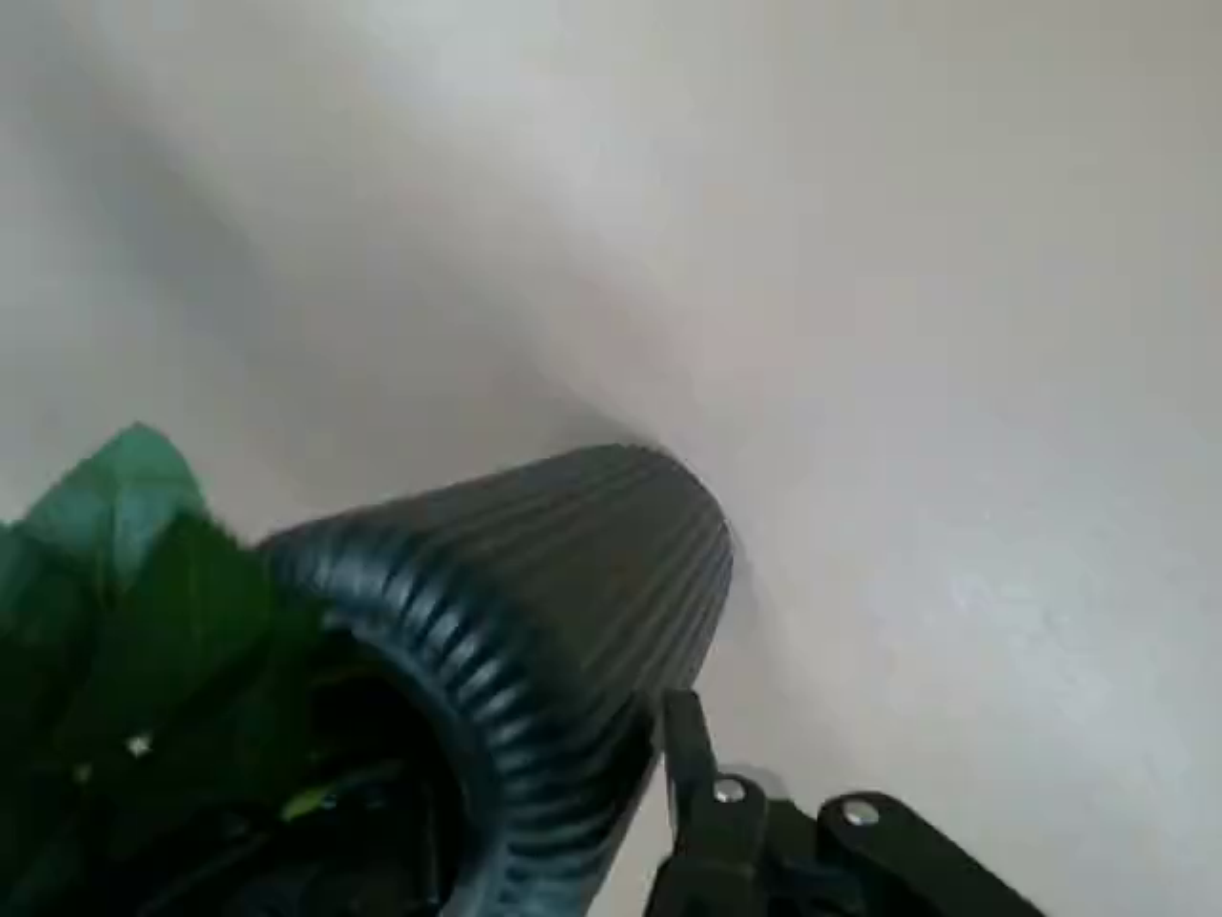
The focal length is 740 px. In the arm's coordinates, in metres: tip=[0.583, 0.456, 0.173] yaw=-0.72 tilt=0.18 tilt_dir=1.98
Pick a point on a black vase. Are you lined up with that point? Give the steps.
Black vase: at (541, 597)
Where the gripper would land: (573, 720)
Error right in the image ≈ 0.000 m
Error up in the image ≈ 0.032 m
Image right, in the arm's axes = (cos(yaw), sin(yaw)) = (cos(-0.72), sin(-0.72)) = (0.752, -0.659)
Image up, in the arm's axes = (-sin(yaw), cos(yaw)) = (0.659, 0.752)
Move = error right × image right + error up × image up = 0.000 × (0.752, -0.659) + 0.032 × (0.659, 0.752) = (0.021, 0.024) m
New position = tip + move = (0.583, 0.456) + (0.021, 0.024) = (0.604, 0.480) m
Distance to move = √(0.021² + 0.024²) = 0.032 m
Lined up (within 0.02 m)? 0.032 ≥ 0.02, so no
